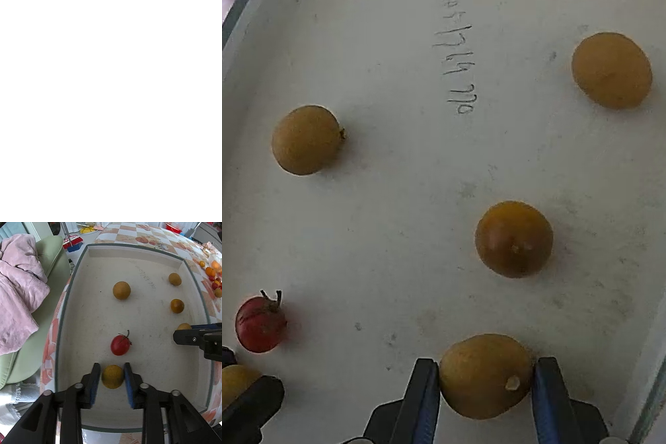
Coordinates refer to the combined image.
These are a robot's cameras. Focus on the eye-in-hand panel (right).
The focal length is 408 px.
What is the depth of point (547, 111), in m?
0.128
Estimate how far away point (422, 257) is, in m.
0.138
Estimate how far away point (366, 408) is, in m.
0.144
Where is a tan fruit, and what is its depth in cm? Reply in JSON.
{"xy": [486, 375], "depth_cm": 11.2}
